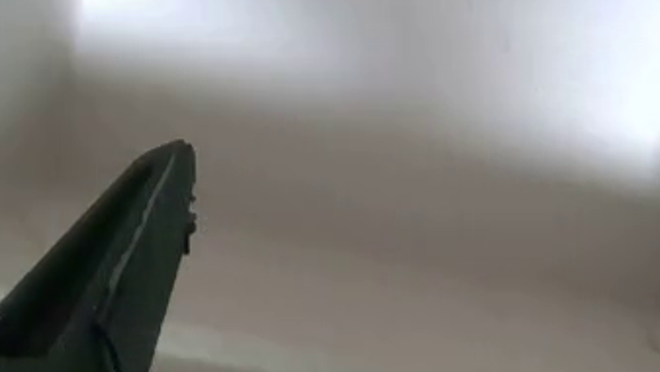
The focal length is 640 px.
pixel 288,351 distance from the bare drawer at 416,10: 180 millimeters
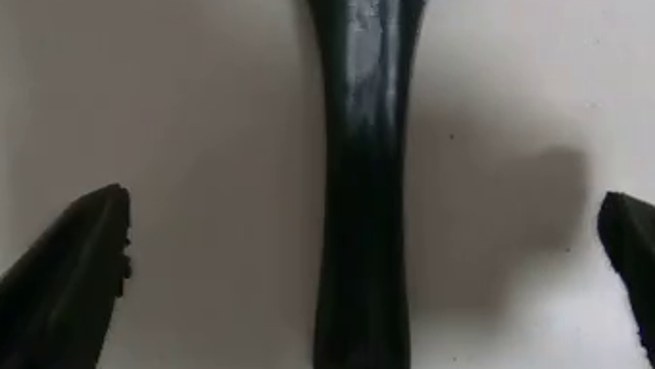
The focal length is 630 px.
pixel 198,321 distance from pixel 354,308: 36 millimeters
